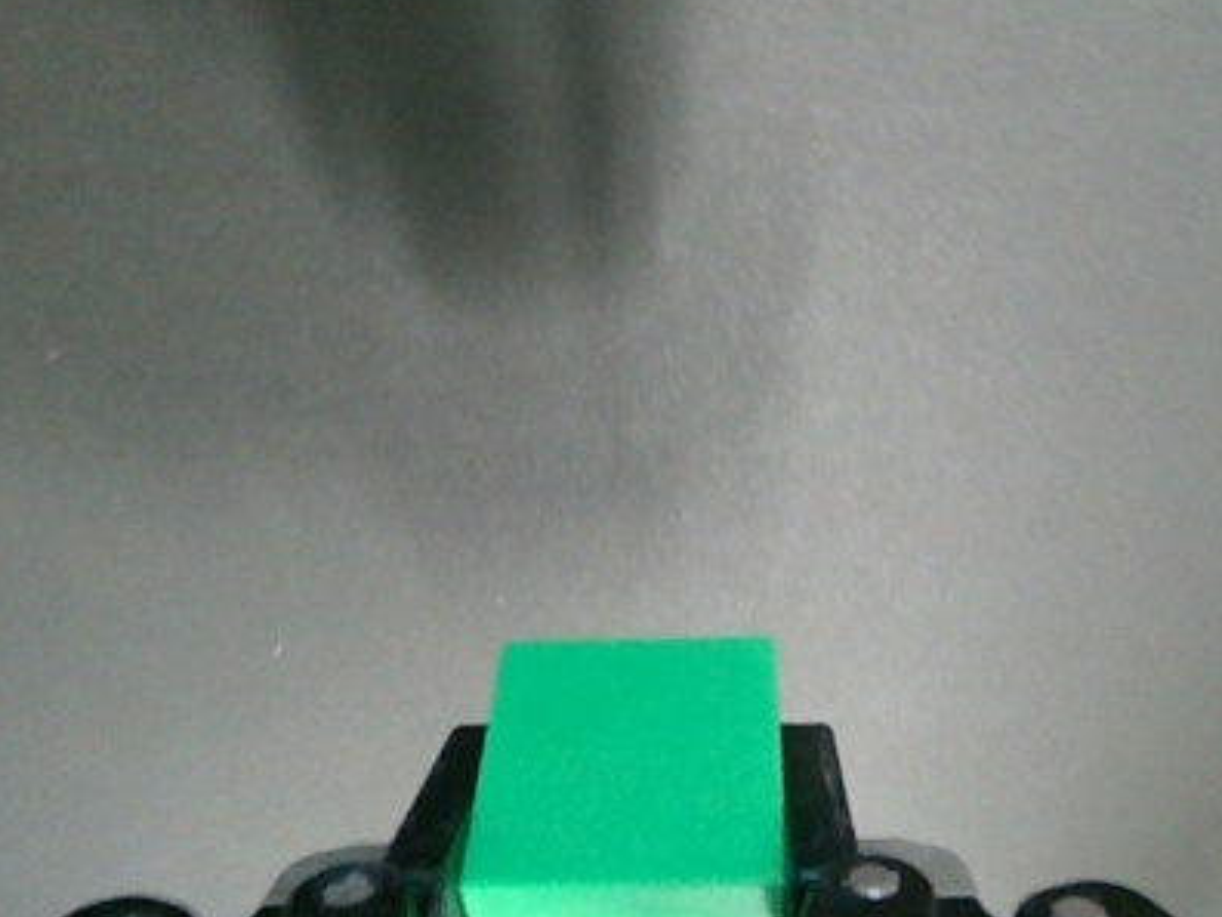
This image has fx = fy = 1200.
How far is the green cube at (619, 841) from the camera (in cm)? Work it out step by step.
Actual span ≈ 3.3 cm
Endpoints: (470, 841), (785, 841)
Apparent span = 785 − 470 = 315 px
Depth = focal length × actual span ÷ apparent span = 1200 × 3.3 ÷ 315 = 12.6 cm
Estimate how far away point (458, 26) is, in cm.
15.6
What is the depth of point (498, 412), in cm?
20.0
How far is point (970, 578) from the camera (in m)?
0.241
